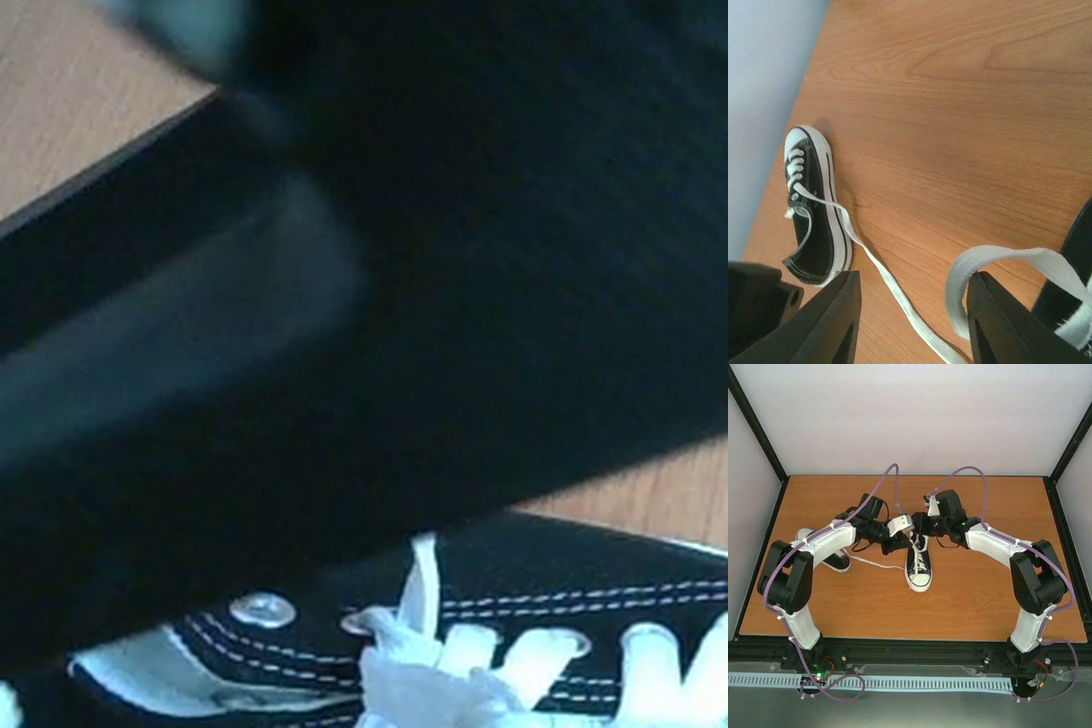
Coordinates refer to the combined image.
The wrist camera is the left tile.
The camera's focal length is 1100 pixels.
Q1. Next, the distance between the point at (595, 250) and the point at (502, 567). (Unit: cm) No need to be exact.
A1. 16 centimeters

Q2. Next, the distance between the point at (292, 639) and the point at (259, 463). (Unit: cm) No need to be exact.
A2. 12 centimeters

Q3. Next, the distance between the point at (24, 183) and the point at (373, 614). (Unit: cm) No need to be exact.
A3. 15 centimeters

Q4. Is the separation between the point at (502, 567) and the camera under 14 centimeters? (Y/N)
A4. N

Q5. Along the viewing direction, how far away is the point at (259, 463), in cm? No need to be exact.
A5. 4 centimeters

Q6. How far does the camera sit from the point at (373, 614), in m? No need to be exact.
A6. 0.16 meters

